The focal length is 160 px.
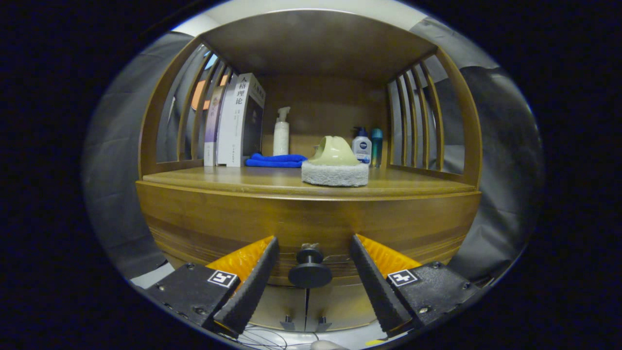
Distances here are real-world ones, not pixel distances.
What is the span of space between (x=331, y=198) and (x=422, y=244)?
14.7cm

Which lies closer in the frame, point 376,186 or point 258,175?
point 376,186

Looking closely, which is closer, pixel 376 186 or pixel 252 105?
pixel 376 186

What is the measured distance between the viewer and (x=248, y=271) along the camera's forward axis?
0.079 meters

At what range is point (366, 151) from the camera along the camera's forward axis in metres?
0.446

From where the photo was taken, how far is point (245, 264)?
87 millimetres

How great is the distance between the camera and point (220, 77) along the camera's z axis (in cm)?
27.5

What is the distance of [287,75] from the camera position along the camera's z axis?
1.387ft

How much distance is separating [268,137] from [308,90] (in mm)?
223

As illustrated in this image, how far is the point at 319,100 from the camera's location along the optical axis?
447mm

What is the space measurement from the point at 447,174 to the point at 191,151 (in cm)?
54.7

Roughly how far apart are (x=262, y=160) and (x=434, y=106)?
41.4 centimetres

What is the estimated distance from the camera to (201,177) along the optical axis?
0.524 feet

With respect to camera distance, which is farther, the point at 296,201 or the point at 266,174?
the point at 266,174

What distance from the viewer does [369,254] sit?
104 millimetres

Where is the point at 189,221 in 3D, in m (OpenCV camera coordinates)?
(-0.146, 0.059, 0.128)

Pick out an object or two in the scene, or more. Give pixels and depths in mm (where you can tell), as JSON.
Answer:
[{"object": "scrubber", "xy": [335, 167], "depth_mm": 142}, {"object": "countertop", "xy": [233, 179]}]

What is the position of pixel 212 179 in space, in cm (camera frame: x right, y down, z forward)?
(-11.6, 0.3, 14.9)
